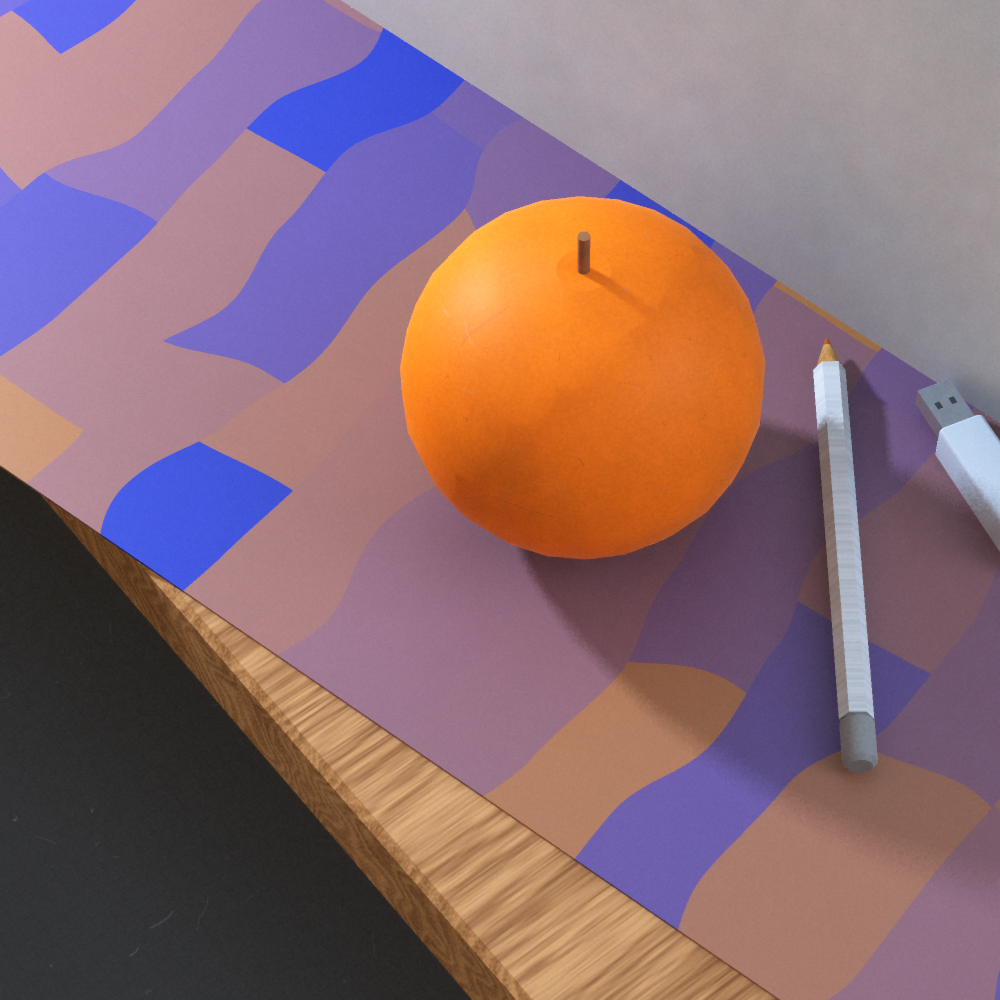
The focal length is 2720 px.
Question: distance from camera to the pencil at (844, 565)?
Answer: 57.3 centimetres.

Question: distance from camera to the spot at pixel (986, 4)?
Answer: 51.7 centimetres.

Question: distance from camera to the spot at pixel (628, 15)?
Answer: 60.0 centimetres.

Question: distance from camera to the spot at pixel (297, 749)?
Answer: 56.2 centimetres.

